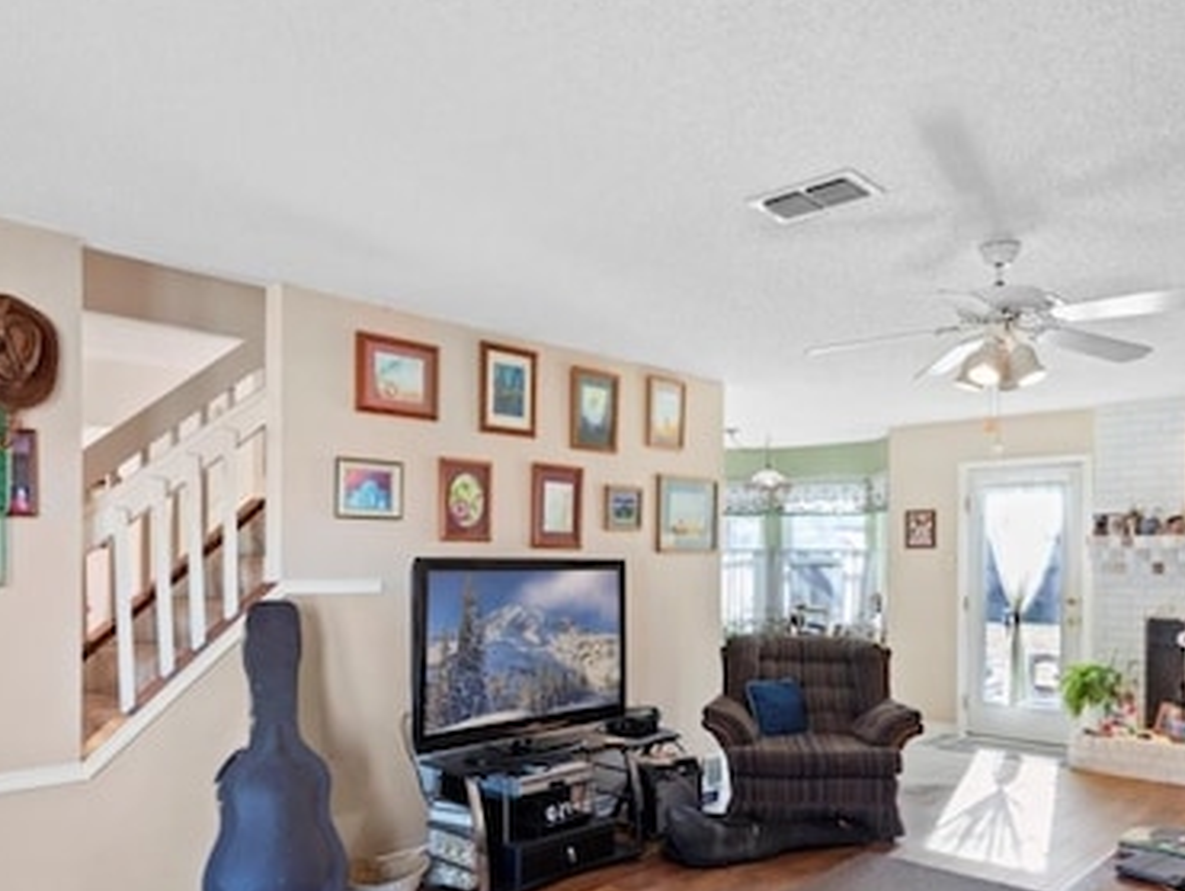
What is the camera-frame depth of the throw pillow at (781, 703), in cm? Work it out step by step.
Edge pixels: (747, 706), (807, 706)
Physical span across the view ~ 29.6 cm
Span in the image = 807 - 747 = 60 px
Focal length ~ 950 px
Depth = focal length * physical span / span in the image = 950 * 29.6 / 60 = 468.7 cm
